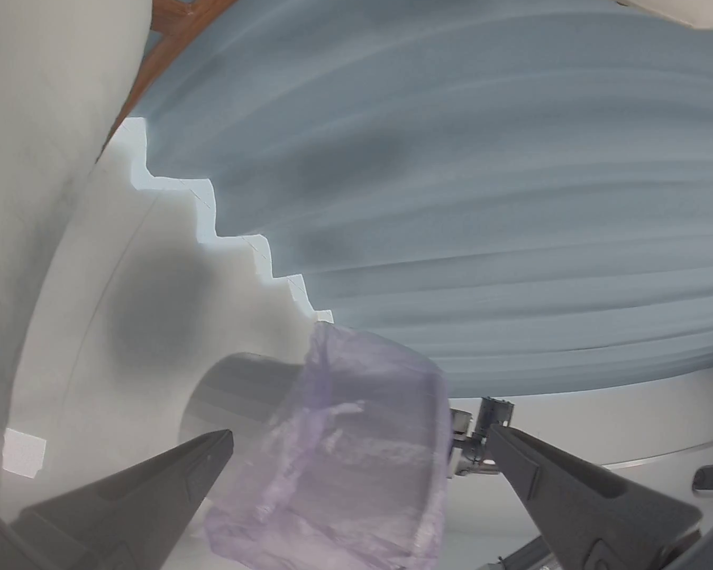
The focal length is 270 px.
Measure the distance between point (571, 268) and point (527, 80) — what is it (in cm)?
46.6

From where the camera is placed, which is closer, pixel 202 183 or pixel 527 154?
pixel 527 154

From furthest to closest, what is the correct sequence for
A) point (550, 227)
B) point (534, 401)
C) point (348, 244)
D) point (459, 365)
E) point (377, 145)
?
point (534, 401) → point (459, 365) → point (348, 244) → point (550, 227) → point (377, 145)

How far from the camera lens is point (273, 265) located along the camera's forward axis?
73.4cm

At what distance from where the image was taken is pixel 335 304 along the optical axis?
871 mm

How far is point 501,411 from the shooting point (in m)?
0.368

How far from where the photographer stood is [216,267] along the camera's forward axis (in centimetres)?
64.8

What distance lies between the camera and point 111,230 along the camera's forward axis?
1.318 feet

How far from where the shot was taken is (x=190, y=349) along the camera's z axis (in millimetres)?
542

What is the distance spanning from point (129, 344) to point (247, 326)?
33.3 cm

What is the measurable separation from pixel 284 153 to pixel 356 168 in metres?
0.138

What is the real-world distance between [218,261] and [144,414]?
399 mm

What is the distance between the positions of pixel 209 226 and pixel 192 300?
0.193 metres

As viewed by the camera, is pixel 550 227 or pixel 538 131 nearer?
pixel 538 131

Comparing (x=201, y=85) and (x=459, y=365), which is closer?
(x=201, y=85)

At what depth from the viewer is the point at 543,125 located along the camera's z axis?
31.8cm

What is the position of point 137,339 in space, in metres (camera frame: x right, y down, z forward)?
(-0.420, 0.101, 0.431)

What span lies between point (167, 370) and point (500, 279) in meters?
0.804

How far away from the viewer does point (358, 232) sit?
0.627 meters

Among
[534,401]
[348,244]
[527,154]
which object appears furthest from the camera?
[534,401]

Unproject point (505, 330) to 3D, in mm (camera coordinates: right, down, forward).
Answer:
(535, 161, 899)

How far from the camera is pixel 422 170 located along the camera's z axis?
396 mm

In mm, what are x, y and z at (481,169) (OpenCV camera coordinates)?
(183, -171, 367)
